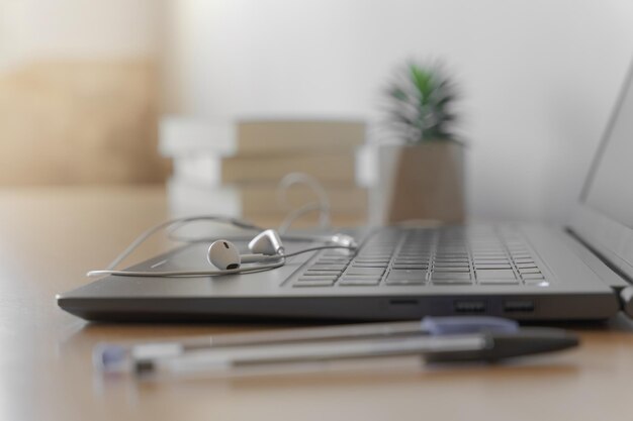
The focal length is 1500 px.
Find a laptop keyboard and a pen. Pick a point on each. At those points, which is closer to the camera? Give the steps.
Laptop keyboard: pixel (429, 259), depth ≈ 65.7 cm
Pen: pixel (361, 349), depth ≈ 49.7 cm
Comparison: 49.7 < 65.7
Closer: pen
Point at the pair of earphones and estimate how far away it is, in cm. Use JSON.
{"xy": [229, 252], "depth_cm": 63.0}
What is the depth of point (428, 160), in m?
0.973
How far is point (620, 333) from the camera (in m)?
0.550
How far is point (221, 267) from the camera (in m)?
0.626
